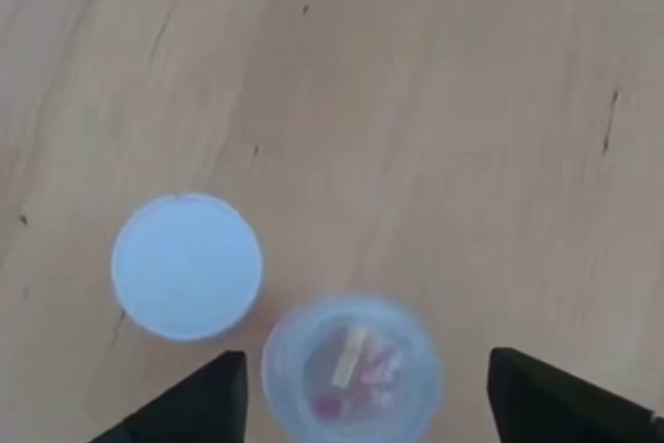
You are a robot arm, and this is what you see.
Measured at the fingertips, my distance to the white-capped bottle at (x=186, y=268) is 4.3 cm.
